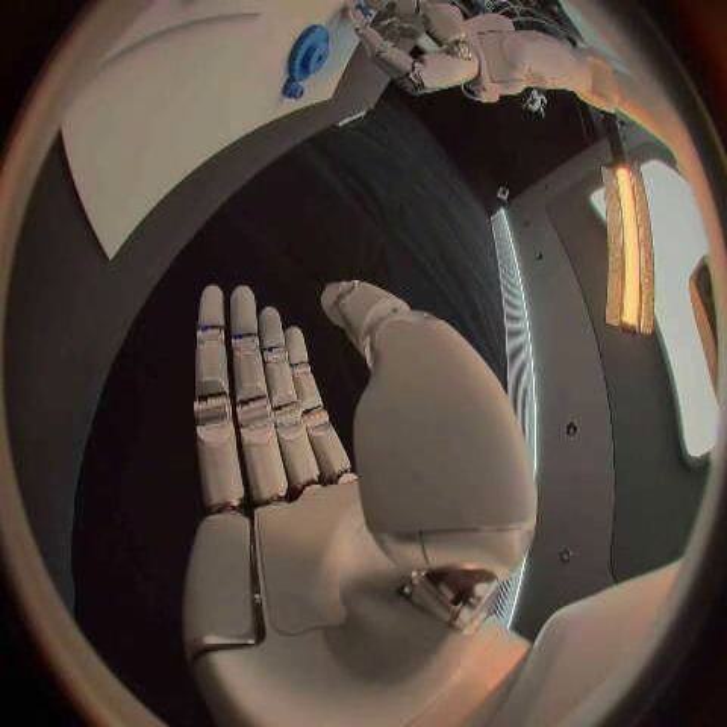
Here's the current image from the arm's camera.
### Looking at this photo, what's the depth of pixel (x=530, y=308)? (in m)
1.46

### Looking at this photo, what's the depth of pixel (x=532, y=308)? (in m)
1.44

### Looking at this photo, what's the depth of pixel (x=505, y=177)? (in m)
1.74

